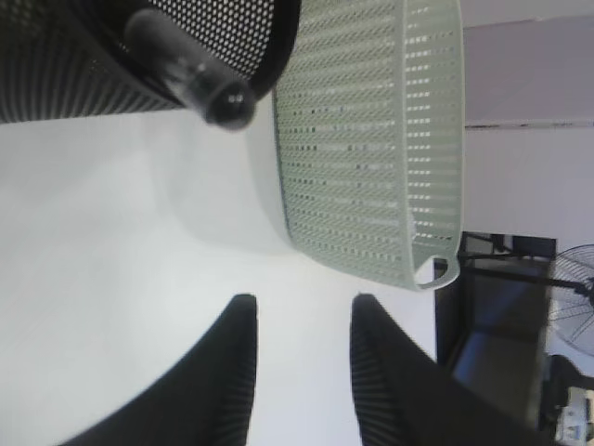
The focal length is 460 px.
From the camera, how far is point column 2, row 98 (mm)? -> Roughly 117 mm.
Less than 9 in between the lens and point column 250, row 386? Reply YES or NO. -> YES
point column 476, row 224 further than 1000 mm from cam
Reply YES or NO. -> YES
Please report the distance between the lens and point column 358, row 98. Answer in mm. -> Depth: 259 mm.
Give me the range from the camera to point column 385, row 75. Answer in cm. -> It's roughly 25 cm from the lens.
